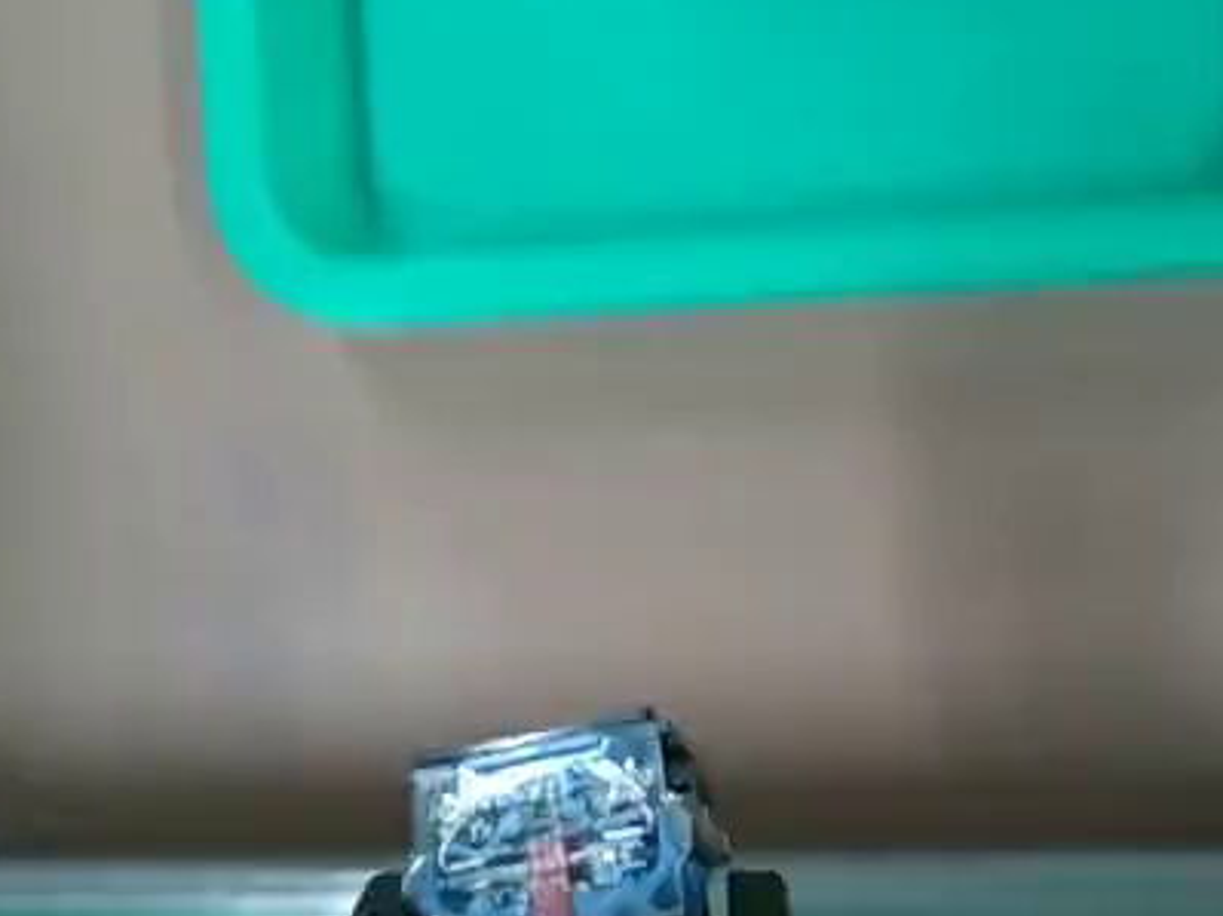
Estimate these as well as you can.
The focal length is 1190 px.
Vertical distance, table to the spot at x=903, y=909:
70 mm
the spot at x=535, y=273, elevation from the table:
34 mm
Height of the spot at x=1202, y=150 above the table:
0 mm
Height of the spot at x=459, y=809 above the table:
148 mm
